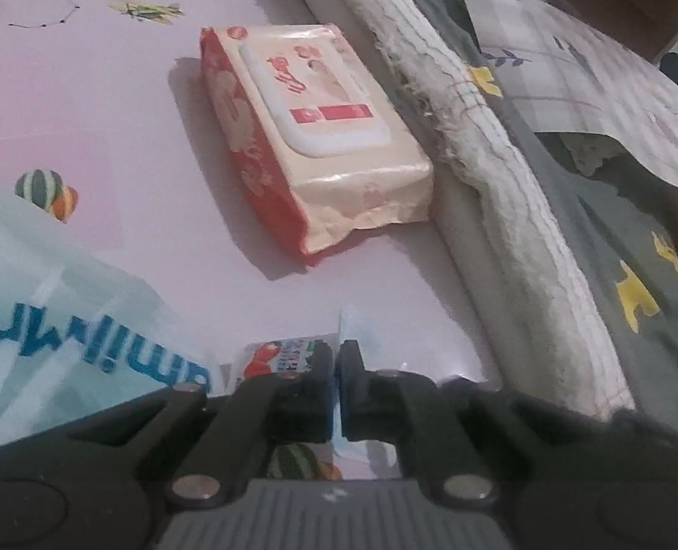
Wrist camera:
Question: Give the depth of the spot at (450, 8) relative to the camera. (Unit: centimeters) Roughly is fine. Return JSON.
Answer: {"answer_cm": 45}

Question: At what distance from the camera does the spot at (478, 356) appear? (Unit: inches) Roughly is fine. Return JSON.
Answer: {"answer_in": 11}

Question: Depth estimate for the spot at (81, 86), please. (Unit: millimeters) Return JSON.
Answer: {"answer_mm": 281}

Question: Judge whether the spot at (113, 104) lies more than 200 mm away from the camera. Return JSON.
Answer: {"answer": true}

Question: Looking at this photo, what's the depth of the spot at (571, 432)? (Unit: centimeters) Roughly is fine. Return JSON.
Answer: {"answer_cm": 7}

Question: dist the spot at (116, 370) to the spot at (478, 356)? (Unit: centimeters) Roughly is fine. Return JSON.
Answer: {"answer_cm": 22}

